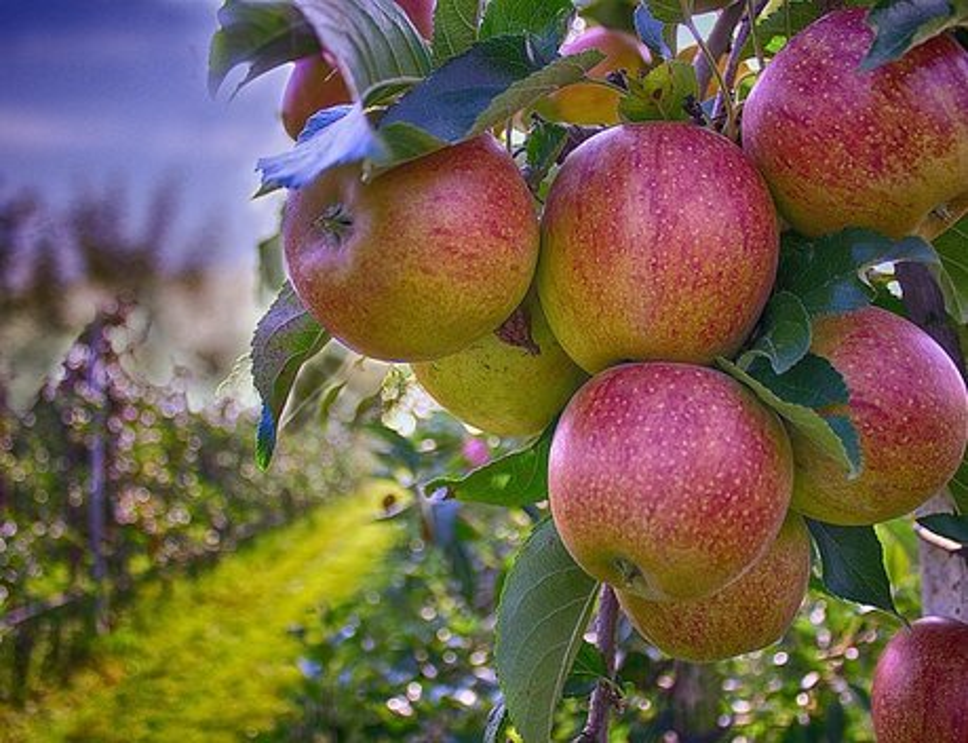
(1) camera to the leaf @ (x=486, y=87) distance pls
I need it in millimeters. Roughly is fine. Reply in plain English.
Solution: Around 573 millimetres.
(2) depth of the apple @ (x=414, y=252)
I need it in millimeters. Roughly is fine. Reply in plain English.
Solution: Somewhere near 575 millimetres.
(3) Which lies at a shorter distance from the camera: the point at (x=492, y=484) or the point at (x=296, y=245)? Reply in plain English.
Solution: Looks like the point at (x=296, y=245).
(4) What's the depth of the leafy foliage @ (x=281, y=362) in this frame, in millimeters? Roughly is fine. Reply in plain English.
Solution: About 658 millimetres from the camera.
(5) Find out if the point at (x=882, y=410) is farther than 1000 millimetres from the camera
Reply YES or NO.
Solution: NO
